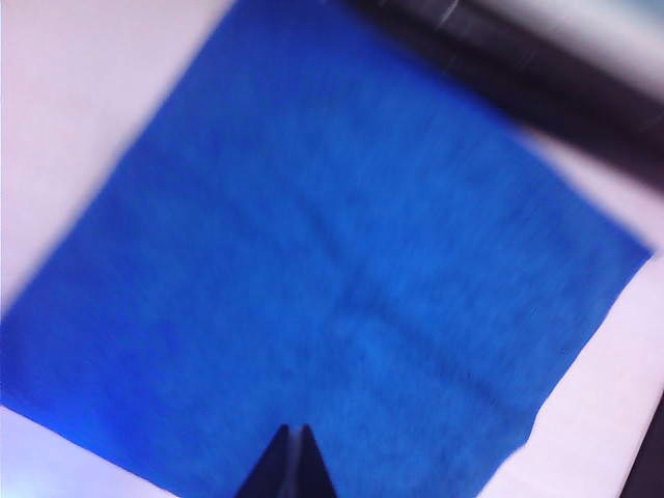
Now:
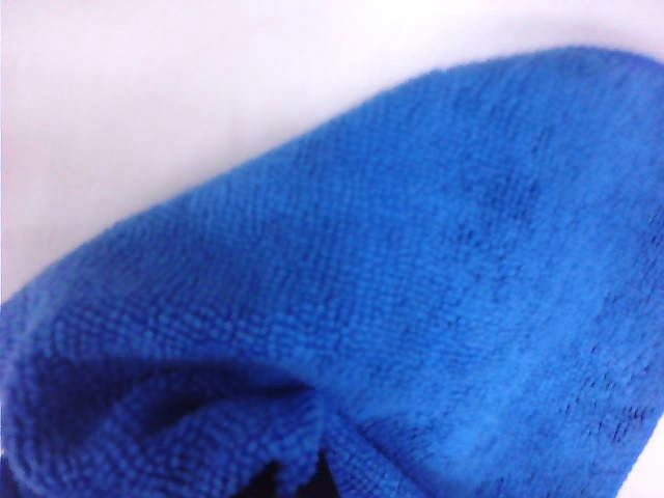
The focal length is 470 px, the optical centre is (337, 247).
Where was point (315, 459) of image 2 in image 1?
on the gripper
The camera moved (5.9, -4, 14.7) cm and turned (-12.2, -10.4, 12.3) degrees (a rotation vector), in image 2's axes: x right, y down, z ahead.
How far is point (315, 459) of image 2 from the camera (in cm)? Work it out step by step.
Same point in image 1: it moves with the camera, so can't triangulate
Depth by eye ≈ 8.3 cm
